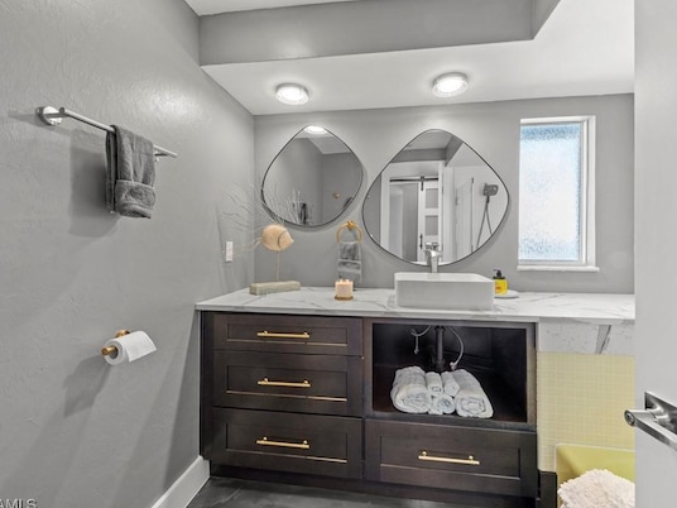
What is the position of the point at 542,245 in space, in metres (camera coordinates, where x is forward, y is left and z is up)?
(2.21, -1.29, 0.05)

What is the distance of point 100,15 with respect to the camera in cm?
123

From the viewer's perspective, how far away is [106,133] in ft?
4.06

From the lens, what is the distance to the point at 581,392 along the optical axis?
56.8 inches

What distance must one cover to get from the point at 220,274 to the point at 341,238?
79cm

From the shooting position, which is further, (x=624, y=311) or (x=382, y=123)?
(x=382, y=123)

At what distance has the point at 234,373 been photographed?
1.80 metres

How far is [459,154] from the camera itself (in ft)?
7.32

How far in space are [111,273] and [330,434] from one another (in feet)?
3.75

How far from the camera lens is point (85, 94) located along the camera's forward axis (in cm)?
118

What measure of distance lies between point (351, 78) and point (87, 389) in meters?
1.80

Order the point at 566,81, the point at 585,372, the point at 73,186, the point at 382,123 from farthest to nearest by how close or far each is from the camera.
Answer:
the point at 382,123 > the point at 566,81 > the point at 585,372 > the point at 73,186

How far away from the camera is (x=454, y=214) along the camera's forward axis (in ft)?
7.38

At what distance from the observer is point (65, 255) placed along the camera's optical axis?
1109 millimetres

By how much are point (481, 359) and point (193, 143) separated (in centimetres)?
197

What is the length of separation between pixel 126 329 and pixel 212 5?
5.07 feet

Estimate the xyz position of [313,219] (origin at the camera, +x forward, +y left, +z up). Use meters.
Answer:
(2.42, 0.16, 0.23)

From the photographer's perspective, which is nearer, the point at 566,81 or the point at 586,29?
the point at 586,29

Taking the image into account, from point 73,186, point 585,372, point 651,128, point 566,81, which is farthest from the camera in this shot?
point 566,81

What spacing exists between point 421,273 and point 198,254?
1271 millimetres

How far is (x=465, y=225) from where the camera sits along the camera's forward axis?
224cm

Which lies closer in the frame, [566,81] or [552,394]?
[552,394]

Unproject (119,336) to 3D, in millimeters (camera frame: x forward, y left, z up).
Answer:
(1291, 759, -287)
